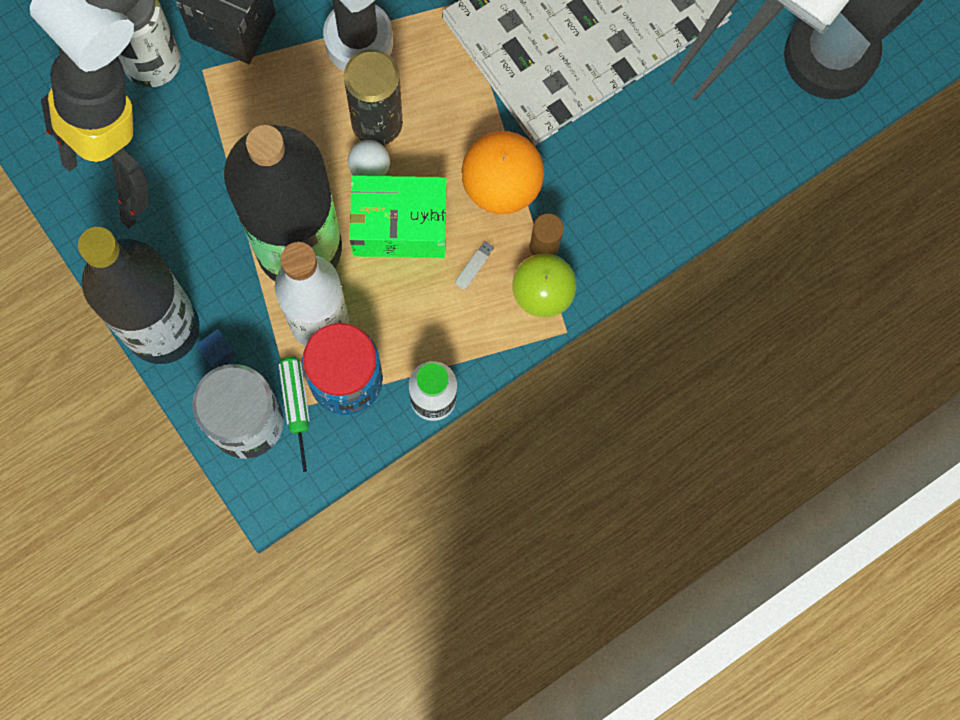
From the lens, the screwdriver at 295,399 is about 1.53 m away.
The real-world distance between the screwdriver at 295,399 and the bottle at 137,297 is approximately 0.23 m.
A string stretched from the box at 398,216 to the surface at 764,9 would measure 0.46 m.
The depth at the bottle at 137,297 is 1.36 m.
Measured in 3D, the distance from the surface at 517,175 to the surface at 60,481 is 0.95 m.
